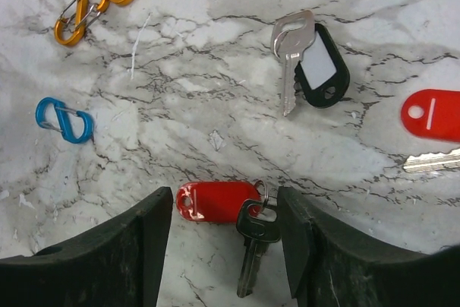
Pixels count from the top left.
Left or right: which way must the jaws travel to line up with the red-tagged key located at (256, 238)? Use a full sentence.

In the photo, the red-tagged key located at (256, 238) is found to the right of the gripper.

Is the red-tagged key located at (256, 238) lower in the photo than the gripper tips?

Yes.

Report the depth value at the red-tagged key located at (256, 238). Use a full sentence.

Seen from the camera, the red-tagged key located at (256, 238) lies at a depth of 15.2 centimeters.

